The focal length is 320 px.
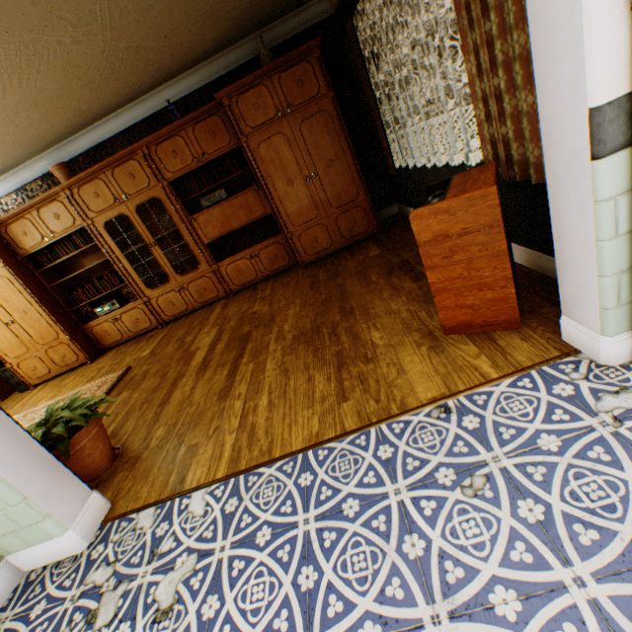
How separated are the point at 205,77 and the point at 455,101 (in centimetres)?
2469

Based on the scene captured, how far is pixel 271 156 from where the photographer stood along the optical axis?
443 cm

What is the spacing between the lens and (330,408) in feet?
6.70

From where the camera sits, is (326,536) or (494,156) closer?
(326,536)

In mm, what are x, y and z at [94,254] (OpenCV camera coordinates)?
(-3850, -1072, 5488)

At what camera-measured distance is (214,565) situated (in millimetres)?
1462

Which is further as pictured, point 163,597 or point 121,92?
point 121,92

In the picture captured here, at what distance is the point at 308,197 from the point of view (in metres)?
4.68

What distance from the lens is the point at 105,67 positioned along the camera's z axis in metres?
3.60

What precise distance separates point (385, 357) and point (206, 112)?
4268mm

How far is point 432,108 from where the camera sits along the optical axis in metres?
3.17

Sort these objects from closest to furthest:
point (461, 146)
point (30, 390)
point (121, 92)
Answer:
1. point (121, 92)
2. point (30, 390)
3. point (461, 146)

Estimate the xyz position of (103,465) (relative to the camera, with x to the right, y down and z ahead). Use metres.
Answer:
(-1.65, 1.16, 2.45)

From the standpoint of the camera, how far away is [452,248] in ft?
6.03

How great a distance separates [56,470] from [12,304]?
4844 millimetres

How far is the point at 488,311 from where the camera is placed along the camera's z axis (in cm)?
196

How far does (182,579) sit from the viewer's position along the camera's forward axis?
1471 mm

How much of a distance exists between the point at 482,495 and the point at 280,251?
456 cm

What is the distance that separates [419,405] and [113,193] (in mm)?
5285

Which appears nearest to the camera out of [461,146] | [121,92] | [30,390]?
[121,92]

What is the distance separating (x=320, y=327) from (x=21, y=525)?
240 centimetres

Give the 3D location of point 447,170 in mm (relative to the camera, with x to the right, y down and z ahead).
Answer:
(1316, -1454, 3154)

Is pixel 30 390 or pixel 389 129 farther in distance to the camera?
pixel 30 390
